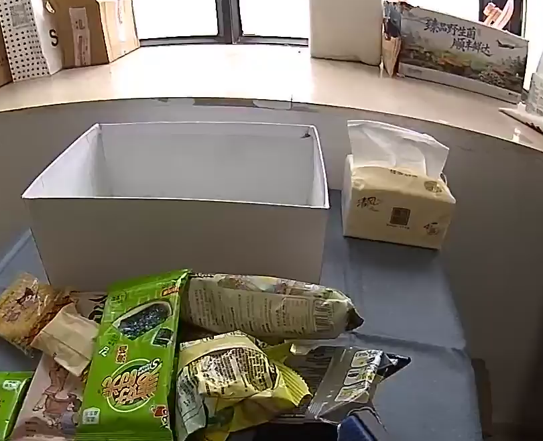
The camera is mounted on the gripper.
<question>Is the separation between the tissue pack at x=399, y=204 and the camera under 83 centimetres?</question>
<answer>Yes.</answer>
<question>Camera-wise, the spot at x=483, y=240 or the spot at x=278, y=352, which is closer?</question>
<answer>The spot at x=278, y=352.</answer>
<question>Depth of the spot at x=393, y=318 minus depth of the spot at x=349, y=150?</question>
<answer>Roughly -19.1 centimetres.</answer>
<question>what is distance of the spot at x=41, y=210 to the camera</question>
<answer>Roughly 35.5 centimetres.</answer>
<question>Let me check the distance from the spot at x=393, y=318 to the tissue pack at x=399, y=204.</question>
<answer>Roughly 14.4 centimetres.</answer>
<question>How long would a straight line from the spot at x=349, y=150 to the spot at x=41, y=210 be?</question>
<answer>Roughly 42.5 centimetres.</answer>
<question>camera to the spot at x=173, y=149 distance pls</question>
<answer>Roughly 53.5 centimetres.</answer>
